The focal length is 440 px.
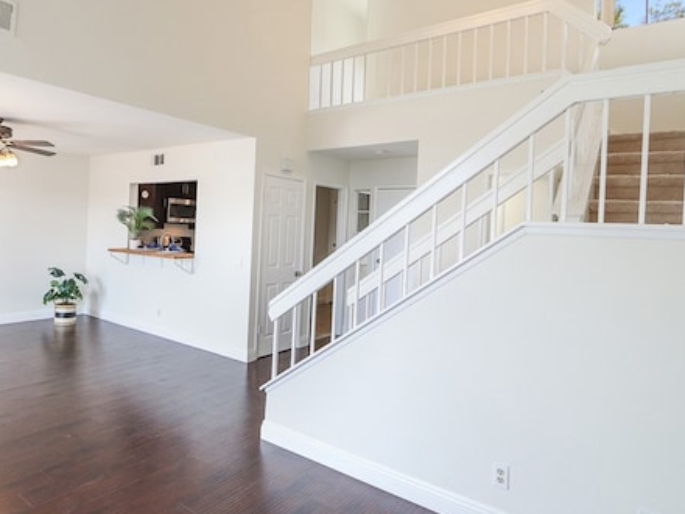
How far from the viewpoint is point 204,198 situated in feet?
17.7

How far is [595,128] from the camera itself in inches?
154

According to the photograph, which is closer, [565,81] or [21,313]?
[565,81]

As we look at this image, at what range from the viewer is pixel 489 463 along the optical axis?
8.10ft

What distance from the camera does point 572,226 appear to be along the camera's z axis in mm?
2220

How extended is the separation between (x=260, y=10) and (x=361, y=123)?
176cm

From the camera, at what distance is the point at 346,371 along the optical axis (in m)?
2.88

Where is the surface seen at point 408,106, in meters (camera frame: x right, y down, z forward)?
(0.72, -1.71, 5.02)

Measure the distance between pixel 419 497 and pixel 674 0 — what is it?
19.0ft

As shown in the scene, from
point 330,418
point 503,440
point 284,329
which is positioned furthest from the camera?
point 284,329

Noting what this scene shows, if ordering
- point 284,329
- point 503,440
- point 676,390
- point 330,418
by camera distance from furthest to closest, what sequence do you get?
1. point 284,329
2. point 330,418
3. point 503,440
4. point 676,390

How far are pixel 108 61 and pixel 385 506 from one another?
151 inches

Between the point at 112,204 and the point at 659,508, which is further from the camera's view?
the point at 112,204

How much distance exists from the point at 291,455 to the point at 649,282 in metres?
2.30

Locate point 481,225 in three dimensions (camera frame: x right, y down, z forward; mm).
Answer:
(1229, -303, 4173)

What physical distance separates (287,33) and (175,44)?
1780 mm

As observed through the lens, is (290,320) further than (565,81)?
Yes

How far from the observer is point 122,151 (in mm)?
6202

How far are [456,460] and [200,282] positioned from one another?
154 inches

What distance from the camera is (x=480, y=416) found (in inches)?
97.3

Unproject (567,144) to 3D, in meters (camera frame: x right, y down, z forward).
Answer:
(1.06, -0.55, 2.24)

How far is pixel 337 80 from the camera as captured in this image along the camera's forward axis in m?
6.53

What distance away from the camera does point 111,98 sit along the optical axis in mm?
3496
